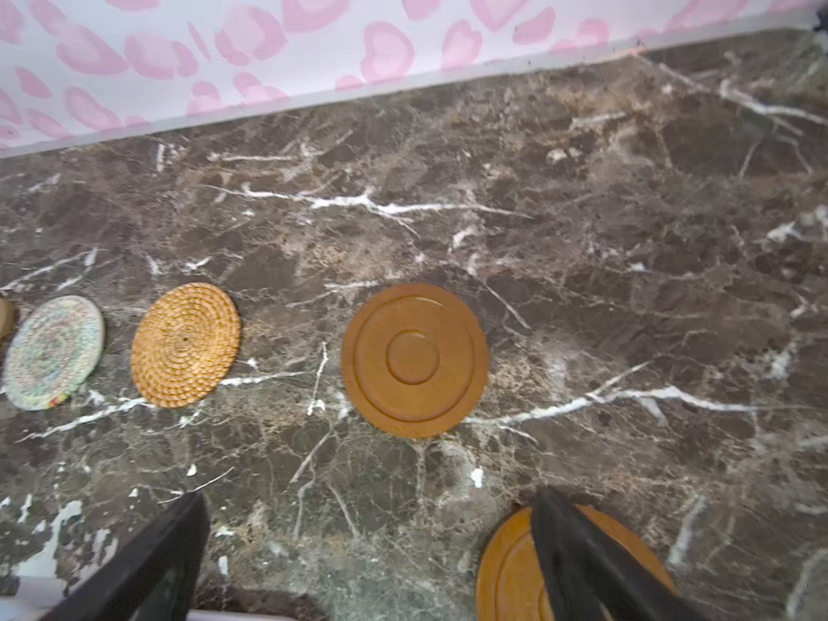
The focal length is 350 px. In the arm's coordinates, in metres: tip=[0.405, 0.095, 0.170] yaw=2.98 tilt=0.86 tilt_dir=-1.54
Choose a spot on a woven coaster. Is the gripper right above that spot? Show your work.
Woven coaster: at (54, 352)
Spot straight below the gripper: (414, 475)
Offset right in the picture: about -0.338 m
Offset up in the picture: about 0.100 m
Picture right, in the arm's axes = (cos(yaw), sin(yaw)) = (cos(2.98), sin(2.98)) = (-0.987, 0.161)
Picture up, in the arm's axes = (-sin(yaw), cos(yaw)) = (-0.161, -0.987)
Move = offset right * picture right + offset up * picture up = -0.338 * (-0.987, 0.161) + 0.100 * (-0.161, -0.987) = (0.318, -0.153) m
Target = tip + move = (0.405, 0.095) + (0.318, -0.153) = (0.723, -0.058) m
Distance to move = sqrt(0.318^2 + (-0.153)^2) = 0.353 m
Lined up (within 0.02 m)? 0.353 >= 0.02, so no
